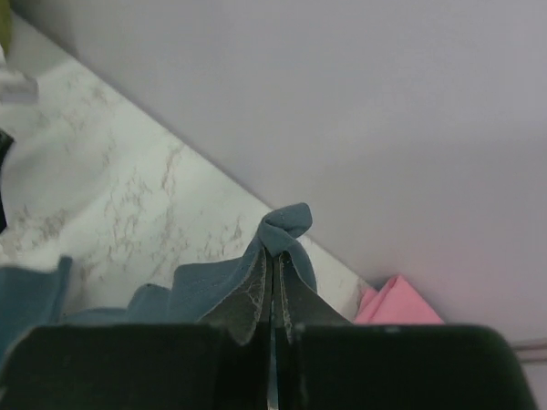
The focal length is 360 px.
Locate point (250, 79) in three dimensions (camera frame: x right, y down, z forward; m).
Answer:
(-0.032, -0.172, 0.490)

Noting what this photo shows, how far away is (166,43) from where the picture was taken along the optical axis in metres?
0.516

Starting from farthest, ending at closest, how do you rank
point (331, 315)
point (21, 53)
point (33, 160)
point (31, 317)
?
point (21, 53) → point (33, 160) → point (31, 317) → point (331, 315)

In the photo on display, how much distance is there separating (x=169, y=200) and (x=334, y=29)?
361 mm

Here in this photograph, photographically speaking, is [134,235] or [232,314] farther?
[134,235]

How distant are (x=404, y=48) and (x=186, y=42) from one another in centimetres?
29.5

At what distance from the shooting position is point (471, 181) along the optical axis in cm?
43.7

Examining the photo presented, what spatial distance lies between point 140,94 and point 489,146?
540 mm

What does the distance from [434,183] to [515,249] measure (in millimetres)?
146

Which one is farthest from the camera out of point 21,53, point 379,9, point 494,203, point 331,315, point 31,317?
point 21,53

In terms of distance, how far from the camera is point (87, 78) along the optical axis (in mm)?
619

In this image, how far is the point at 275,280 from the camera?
11.0cm

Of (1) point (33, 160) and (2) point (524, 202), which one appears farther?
(1) point (33, 160)

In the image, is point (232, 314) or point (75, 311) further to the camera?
point (75, 311)

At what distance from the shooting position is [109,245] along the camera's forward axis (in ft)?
1.703

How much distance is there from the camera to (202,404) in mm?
32

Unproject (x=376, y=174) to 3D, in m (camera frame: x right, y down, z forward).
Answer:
(0.144, -0.043, 0.500)

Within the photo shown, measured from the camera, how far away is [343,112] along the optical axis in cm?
45.7

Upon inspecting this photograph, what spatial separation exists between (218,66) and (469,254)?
0.454 m

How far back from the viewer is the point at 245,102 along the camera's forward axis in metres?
0.522

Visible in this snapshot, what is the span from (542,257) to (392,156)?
24.1 cm

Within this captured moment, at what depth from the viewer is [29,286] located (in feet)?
1.387

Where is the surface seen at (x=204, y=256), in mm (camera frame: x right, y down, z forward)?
(-111, 83, 573)
